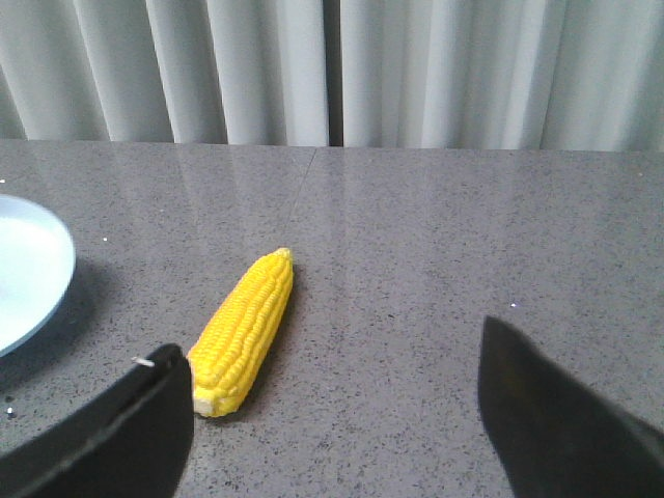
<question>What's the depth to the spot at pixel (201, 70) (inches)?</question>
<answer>29.4 inches</answer>
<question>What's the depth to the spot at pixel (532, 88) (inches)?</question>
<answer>26.4 inches</answer>
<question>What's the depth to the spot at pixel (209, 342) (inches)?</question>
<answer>14.0 inches</answer>
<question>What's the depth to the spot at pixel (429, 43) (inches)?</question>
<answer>26.1 inches</answer>
